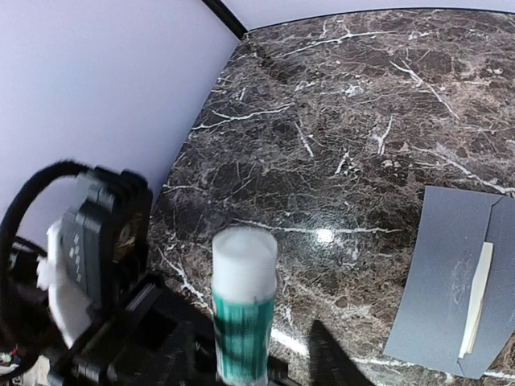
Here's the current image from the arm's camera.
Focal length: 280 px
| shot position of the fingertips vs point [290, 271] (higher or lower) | Lower |
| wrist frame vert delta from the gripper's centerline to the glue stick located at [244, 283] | Up: 0.03 meters |
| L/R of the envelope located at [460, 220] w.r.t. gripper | Right |
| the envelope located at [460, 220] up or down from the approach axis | Down |
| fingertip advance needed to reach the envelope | 0.16 meters |
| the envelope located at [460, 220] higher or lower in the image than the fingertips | Higher |
